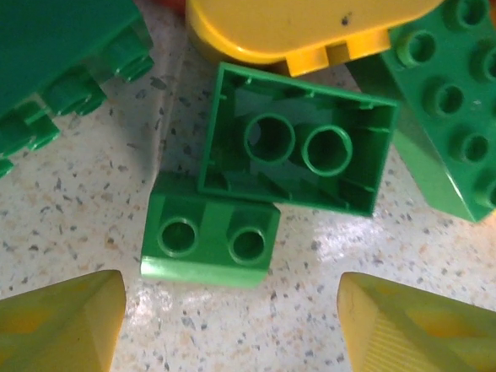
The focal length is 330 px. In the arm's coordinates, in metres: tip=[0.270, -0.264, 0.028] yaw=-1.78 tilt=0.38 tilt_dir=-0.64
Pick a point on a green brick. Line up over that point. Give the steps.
Green brick: at (202, 239)
Going straight down, the gripper lands at: (222, 265)
Gap right in the image ≈ -0.008 m
Gap up in the image ≈ 0.021 m
Image right, in the arm's axes = (cos(yaw), sin(yaw)) = (cos(-1.78), sin(-1.78)) = (-0.208, -0.978)
Image up, in the arm's axes = (-sin(yaw), cos(yaw)) = (0.978, -0.208)
Move = gap right × image right + gap up × image up = -0.008 × (-0.208, -0.978) + 0.021 × (0.978, -0.208) = (0.022, 0.003) m
Goal = tip + move = (0.270, -0.264) + (0.022, 0.003) = (0.292, -0.261) m
Length of the move = √(0.022² + 0.003²) = 0.022 m
Lined up already (within 0.02 m)? 0.022 ≥ 0.02, so no
